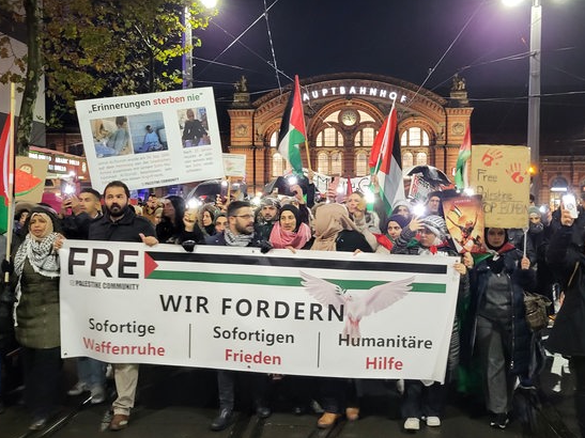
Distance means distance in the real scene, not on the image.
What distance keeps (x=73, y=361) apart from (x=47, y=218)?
2.61m

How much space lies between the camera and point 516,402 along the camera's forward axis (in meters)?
5.23

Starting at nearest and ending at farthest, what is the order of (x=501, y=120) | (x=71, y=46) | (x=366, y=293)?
(x=366, y=293) < (x=71, y=46) < (x=501, y=120)

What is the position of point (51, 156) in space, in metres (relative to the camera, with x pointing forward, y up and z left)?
(18.13, 2.06, 7.92)

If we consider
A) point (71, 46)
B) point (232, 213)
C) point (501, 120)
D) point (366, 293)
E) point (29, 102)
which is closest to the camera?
point (366, 293)

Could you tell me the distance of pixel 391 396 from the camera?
18.2 ft

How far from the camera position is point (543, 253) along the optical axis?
5.79 meters

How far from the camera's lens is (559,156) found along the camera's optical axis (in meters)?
53.8

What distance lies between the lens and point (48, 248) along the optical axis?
4.91m

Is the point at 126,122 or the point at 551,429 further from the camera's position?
the point at 126,122

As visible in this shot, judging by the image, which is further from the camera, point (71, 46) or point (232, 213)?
point (71, 46)

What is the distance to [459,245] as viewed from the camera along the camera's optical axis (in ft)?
15.8

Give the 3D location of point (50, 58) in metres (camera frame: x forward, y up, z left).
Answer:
(10.11, 2.95, 4.43)

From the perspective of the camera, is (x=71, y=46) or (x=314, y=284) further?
(x=71, y=46)

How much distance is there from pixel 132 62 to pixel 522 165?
10.1 meters

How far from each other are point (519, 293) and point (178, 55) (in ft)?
36.2

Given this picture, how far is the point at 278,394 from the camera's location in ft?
18.3

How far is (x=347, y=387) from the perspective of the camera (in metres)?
5.09

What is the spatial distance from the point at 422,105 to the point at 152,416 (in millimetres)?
49725

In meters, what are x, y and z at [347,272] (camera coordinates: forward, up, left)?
(4.60, -0.46, -0.47)

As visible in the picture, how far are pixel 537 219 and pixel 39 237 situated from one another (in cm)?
753

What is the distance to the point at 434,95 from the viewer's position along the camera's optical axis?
50789 millimetres

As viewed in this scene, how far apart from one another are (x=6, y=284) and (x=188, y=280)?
5.52 ft
